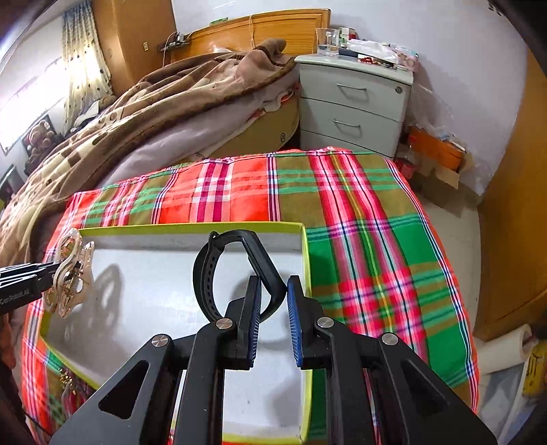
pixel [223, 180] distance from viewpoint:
23.5 centimetres
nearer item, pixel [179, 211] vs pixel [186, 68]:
pixel [179, 211]
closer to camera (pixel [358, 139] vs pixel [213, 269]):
pixel [213, 269]
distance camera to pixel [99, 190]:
27.2 centimetres
